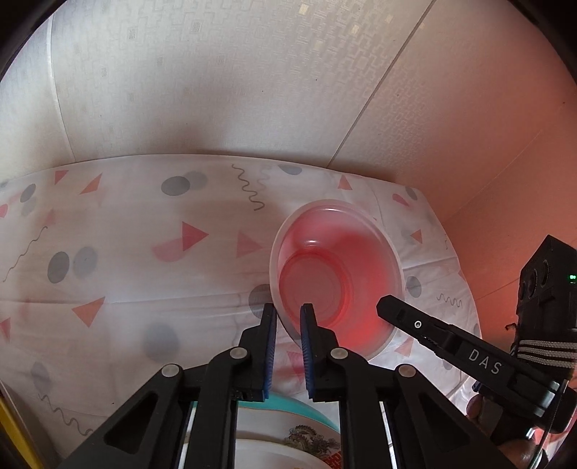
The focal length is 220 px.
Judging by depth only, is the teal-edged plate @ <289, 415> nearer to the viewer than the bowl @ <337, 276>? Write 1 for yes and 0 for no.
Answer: 1
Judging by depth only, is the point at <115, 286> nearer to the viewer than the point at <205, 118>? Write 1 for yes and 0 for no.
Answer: 1
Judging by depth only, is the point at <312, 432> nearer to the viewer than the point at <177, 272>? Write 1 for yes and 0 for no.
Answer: 1
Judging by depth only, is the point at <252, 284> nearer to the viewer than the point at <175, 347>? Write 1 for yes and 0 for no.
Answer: 0
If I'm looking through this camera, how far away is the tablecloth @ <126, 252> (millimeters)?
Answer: It's 152 mm away.
